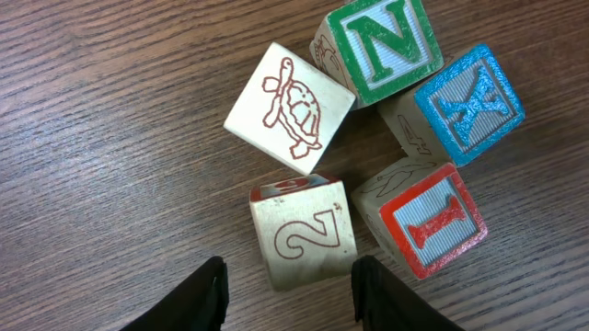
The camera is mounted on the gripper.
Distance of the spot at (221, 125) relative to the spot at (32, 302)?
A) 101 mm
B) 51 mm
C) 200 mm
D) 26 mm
A

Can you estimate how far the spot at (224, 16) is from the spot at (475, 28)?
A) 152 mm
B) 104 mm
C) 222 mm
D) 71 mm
B

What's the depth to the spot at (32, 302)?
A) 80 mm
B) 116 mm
B

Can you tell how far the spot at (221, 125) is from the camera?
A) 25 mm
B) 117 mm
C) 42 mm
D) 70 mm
B

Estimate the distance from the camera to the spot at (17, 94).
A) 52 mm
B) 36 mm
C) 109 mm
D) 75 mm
C

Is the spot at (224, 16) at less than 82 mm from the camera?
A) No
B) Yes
A

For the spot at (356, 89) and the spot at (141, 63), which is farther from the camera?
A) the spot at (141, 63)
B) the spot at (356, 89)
A

